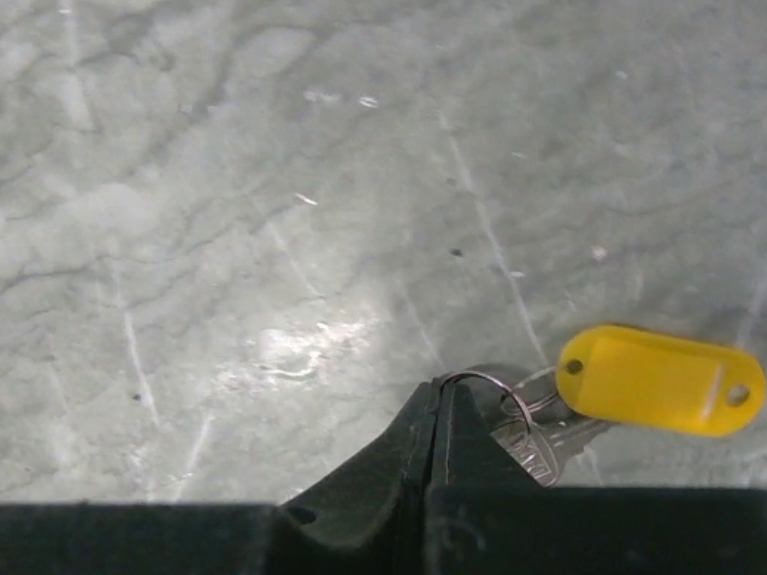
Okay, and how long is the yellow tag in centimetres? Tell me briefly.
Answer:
I'd put the yellow tag at 4.5 centimetres.
